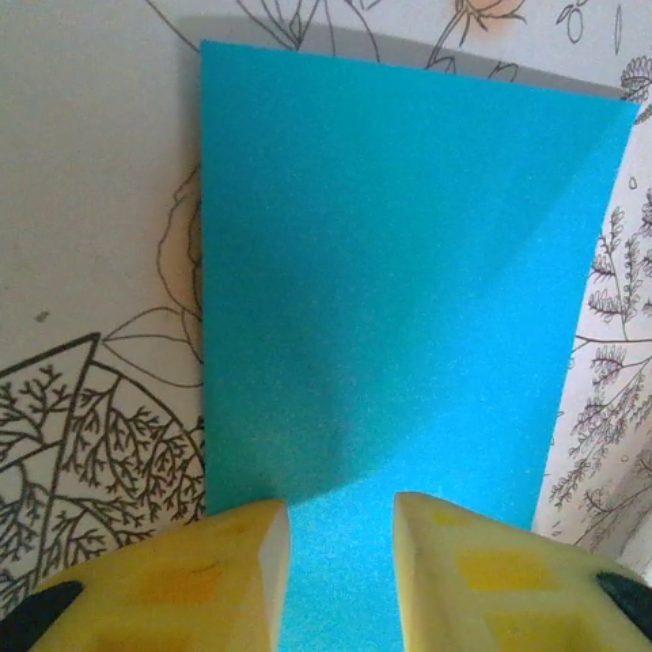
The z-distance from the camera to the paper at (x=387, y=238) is 8 cm.
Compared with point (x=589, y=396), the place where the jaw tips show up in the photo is lower.
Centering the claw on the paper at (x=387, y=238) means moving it 1 cm right and 5 cm up.
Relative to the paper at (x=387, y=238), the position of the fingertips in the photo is lower.
